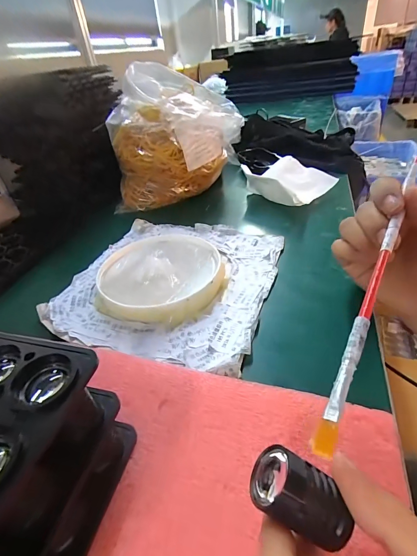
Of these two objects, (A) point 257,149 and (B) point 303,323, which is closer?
(B) point 303,323

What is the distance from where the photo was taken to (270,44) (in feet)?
5.048

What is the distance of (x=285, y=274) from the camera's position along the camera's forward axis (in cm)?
29.3

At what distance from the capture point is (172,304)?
24.4 centimetres

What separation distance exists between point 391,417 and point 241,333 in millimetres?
106

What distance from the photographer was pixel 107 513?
0.471 ft

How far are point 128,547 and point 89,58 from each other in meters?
1.610

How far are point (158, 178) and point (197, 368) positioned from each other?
0.298 m

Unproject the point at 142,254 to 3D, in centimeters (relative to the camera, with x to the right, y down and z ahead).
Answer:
(-7.0, -2.5, 31.8)

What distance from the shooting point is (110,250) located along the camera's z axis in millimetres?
355

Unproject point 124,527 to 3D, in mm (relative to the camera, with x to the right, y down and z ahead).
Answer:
(-39, 117, 139)

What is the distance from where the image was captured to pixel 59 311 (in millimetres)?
275

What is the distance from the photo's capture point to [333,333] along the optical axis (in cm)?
22.7

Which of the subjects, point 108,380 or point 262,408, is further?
point 108,380

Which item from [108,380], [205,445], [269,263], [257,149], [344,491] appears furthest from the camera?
[257,149]

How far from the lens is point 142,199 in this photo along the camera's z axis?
0.441 meters

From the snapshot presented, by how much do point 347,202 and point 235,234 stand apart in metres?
0.173

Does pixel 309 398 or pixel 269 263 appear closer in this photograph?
pixel 309 398

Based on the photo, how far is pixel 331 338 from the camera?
0.224 m

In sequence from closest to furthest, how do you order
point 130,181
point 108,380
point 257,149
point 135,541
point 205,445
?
point 135,541 → point 205,445 → point 108,380 → point 130,181 → point 257,149

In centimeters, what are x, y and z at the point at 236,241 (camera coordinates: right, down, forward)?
(3.2, -4.2, 34.1)

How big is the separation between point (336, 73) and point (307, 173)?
92.6cm
